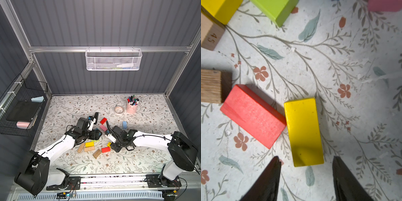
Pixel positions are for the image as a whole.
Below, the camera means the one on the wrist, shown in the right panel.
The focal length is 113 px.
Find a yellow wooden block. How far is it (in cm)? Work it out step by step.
Position in the image: (303, 130)
Edges: (299, 99), (309, 165)
Span in the image = √((309 - 299)² + (165 - 99)²) = 67 px
Real span ≈ 6.1 cm
Distance from the camera = focal length · real span / span in the image = 113 · 6.1 / 67 = 10.3 cm
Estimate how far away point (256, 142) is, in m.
0.125
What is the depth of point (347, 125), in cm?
11.9
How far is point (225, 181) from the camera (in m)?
0.131
